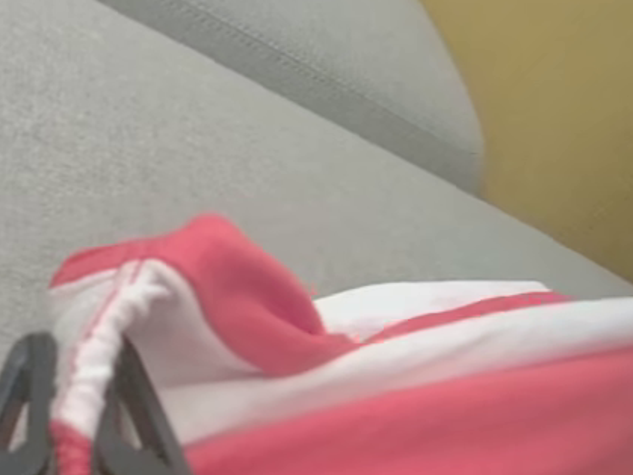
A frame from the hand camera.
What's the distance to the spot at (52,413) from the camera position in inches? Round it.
3
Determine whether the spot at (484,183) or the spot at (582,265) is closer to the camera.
spot at (582,265)
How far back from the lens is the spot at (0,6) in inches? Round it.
11
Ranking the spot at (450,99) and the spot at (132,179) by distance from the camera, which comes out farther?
spot at (450,99)
